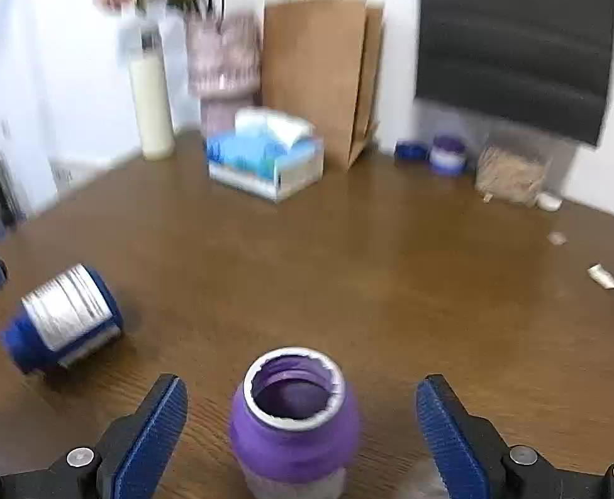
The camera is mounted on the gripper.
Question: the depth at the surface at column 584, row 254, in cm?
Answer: Around 40.1cm.

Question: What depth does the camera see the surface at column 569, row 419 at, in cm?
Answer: Around 22.5cm.

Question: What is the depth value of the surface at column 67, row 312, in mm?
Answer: Around 241mm.

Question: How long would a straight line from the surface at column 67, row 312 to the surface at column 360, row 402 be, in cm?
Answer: Around 22.3cm.

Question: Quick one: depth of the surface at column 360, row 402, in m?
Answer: Around 0.254m.

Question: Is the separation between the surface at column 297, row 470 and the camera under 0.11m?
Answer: No.

